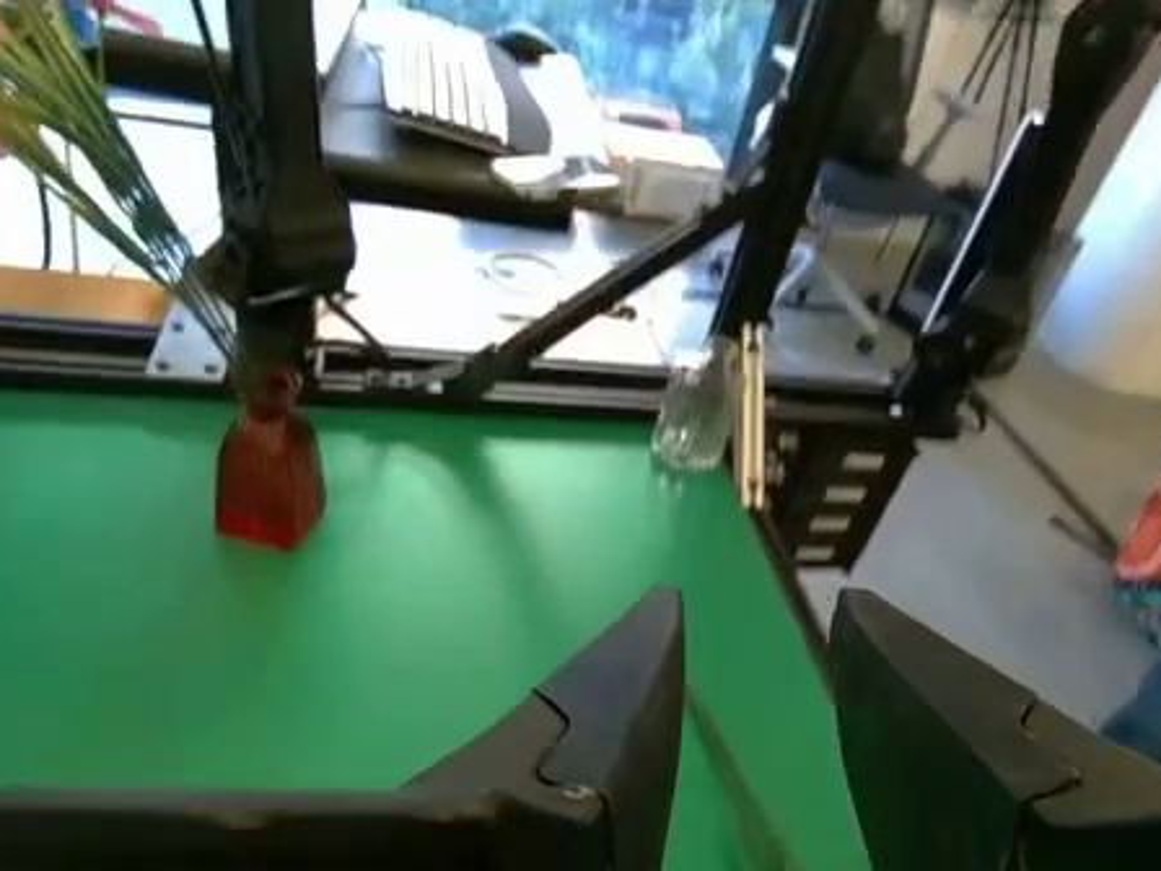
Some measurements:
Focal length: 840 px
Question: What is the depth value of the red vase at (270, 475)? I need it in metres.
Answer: 0.511m.

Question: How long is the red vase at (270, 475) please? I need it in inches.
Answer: 4.4in.

